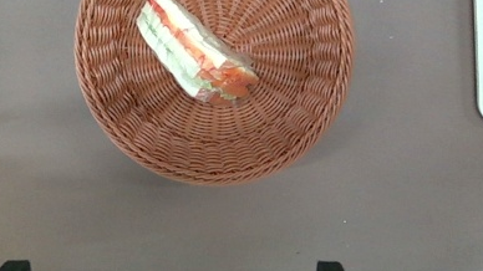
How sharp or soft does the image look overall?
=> The image looks somewhat soft and low in resolution.
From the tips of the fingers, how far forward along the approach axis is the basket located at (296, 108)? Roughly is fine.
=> 15 inches
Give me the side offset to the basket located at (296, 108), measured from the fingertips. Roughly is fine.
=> right by 4 inches
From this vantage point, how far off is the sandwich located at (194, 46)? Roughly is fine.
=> 18 inches
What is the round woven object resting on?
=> A plain grey surface
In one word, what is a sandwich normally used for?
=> Eating
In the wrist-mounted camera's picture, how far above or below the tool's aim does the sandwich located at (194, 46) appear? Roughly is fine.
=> up by 3 inches
